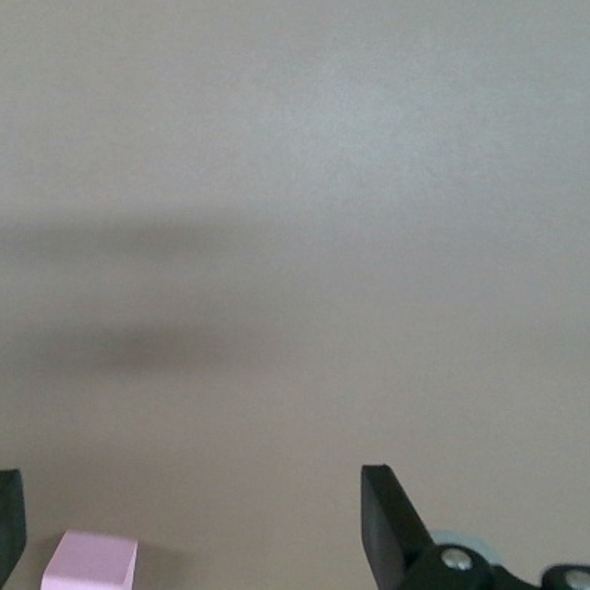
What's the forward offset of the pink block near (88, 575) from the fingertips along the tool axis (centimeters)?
25.9cm

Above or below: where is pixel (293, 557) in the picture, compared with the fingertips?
below

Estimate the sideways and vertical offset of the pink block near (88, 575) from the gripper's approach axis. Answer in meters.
0.099m to the left, 0.214m down

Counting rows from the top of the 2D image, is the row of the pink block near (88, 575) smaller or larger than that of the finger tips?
larger

